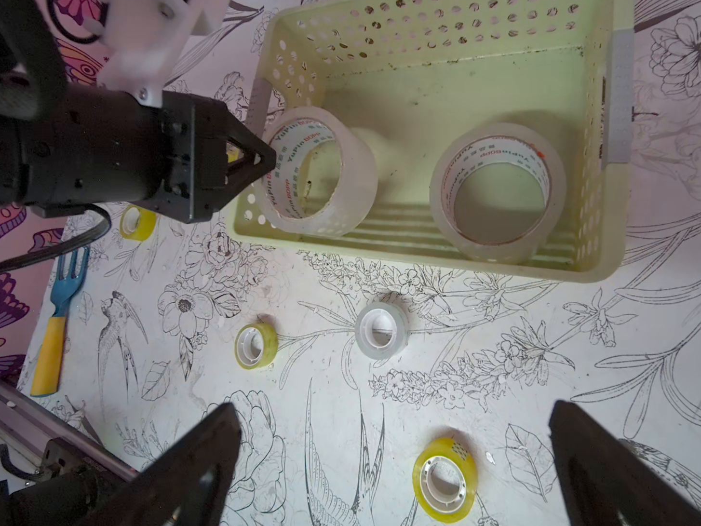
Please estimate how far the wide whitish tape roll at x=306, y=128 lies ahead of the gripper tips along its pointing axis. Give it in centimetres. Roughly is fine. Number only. 22
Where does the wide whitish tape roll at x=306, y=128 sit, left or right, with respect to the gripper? left
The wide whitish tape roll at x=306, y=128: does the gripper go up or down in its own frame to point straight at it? up
